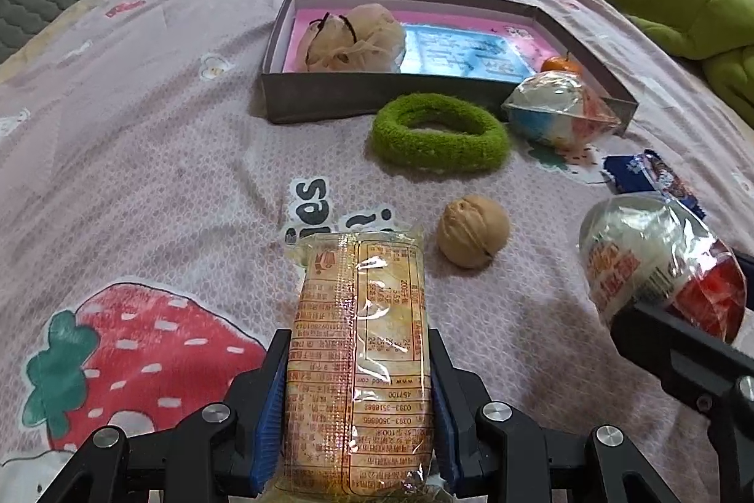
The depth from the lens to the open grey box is 9.2 inches.
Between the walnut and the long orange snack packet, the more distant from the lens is the walnut.
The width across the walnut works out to 1.2 inches.
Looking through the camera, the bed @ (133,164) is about 7.7 inches away.
